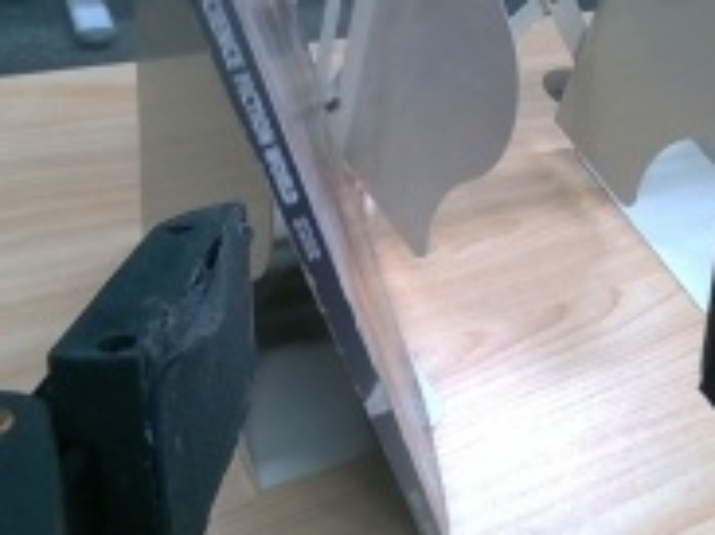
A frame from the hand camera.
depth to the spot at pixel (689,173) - 48.8 cm
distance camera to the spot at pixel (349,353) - 19.3 cm
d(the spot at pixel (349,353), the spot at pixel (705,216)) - 33.7 cm
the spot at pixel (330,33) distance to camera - 35.6 cm
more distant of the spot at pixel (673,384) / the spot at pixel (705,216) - The spot at pixel (705,216)
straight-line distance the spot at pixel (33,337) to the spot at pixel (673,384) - 27.5 cm
